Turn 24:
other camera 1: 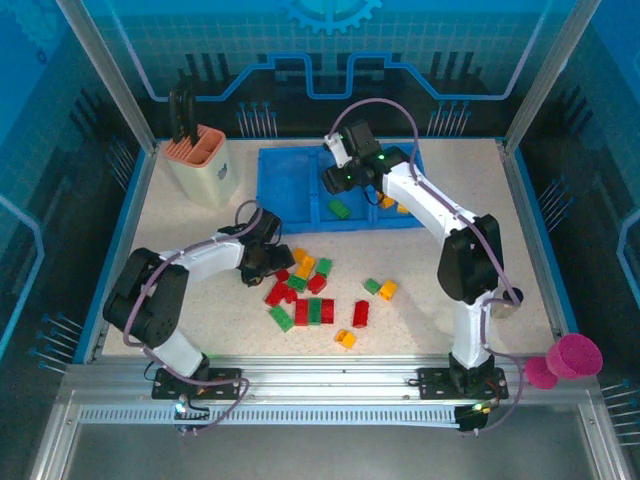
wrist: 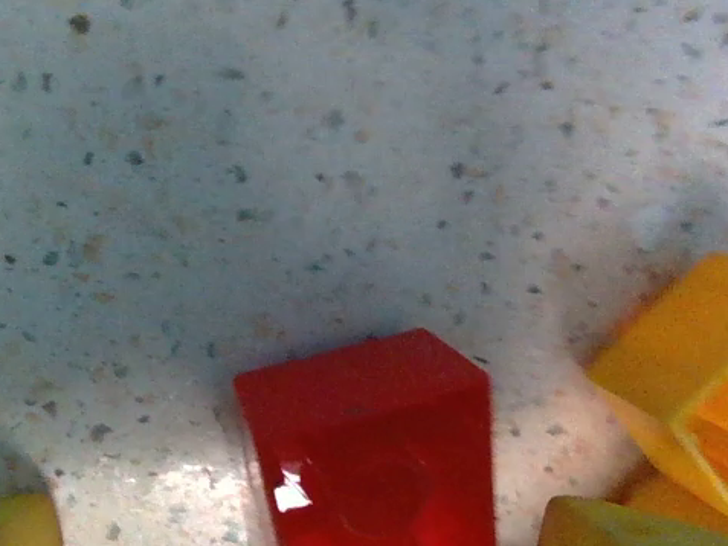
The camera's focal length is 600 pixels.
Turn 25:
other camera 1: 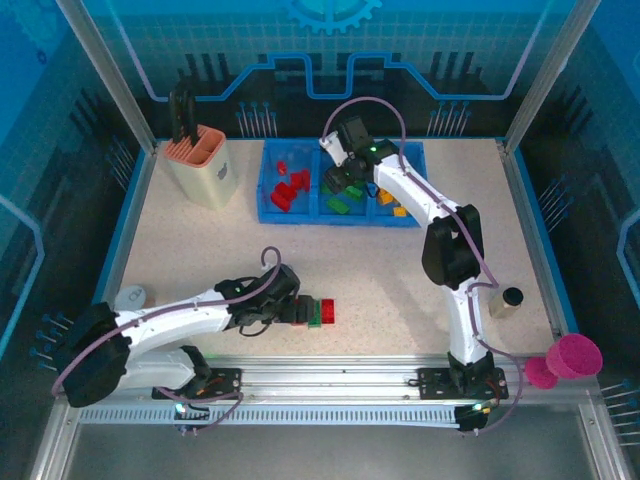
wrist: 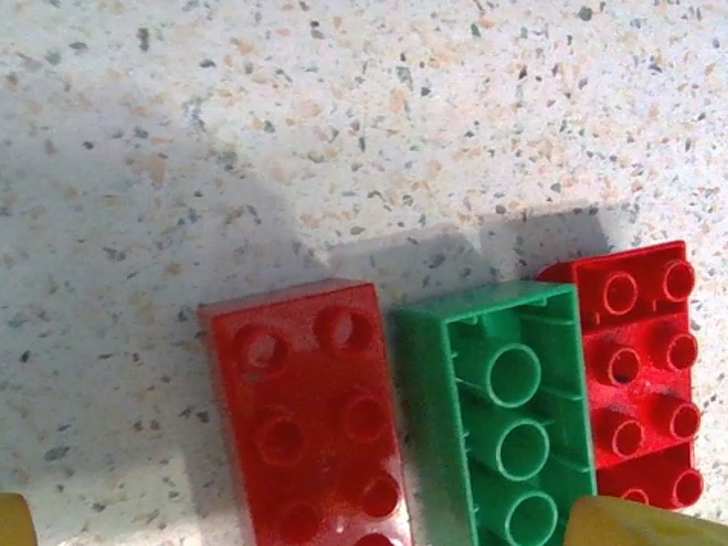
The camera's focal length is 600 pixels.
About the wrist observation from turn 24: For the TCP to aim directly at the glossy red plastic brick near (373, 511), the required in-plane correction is 1.0 cm right and 1.2 cm up.
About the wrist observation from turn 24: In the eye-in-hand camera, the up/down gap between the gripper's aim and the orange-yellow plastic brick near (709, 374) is 2.4 cm up.
